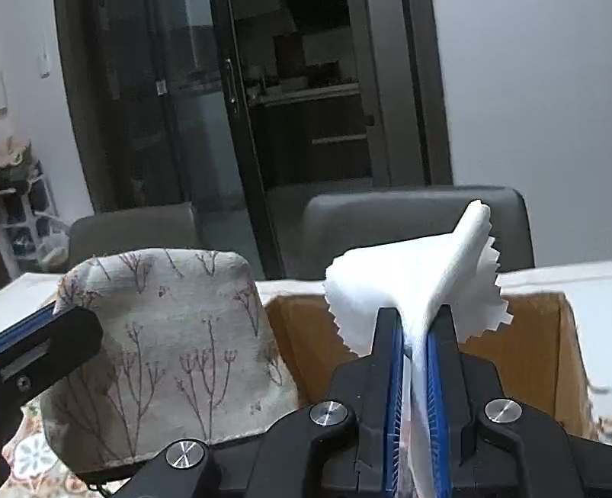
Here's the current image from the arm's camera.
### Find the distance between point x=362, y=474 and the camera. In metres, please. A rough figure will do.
Close to 0.07 m.

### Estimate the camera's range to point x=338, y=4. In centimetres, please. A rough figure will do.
Estimated at 321 cm.

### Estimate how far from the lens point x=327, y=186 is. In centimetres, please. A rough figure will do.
346 cm from the camera.

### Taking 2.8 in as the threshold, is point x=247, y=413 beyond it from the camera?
Yes.

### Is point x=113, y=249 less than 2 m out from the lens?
Yes.

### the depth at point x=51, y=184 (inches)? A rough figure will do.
Point x=51, y=184 sits about 80 in away.

